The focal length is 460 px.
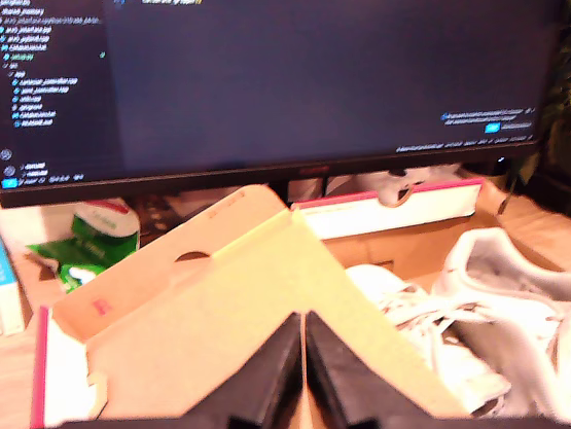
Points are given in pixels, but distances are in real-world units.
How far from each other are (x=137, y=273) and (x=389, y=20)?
0.316 meters

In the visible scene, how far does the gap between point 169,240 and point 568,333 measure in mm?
305

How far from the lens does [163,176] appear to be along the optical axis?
42.3 cm

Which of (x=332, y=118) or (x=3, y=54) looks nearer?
(x=3, y=54)

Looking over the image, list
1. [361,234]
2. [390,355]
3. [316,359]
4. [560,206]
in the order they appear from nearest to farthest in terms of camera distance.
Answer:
[316,359] < [390,355] < [361,234] < [560,206]

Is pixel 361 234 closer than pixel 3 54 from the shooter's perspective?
No

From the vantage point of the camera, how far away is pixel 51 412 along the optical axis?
29.3cm

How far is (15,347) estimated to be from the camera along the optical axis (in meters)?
0.401

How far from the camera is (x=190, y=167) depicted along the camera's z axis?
42.7 centimetres

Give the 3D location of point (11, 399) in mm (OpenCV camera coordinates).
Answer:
(-207, 141, 353)

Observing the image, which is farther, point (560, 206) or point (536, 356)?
point (560, 206)

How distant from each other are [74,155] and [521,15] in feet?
1.452

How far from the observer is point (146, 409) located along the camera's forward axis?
304mm

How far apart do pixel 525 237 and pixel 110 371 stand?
0.510m

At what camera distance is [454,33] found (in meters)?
0.452

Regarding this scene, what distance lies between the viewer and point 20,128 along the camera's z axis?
373mm

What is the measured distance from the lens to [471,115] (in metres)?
0.495

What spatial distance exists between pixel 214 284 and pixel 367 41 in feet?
0.845

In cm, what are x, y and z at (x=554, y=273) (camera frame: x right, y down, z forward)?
(21.7, 4.8, 37.4)

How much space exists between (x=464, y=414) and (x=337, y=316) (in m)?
0.096

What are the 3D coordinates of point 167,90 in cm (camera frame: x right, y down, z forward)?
(-9.9, -10.4, 39.5)

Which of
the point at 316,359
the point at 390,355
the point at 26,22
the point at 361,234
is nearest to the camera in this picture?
the point at 316,359

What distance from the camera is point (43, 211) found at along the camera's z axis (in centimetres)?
53.5
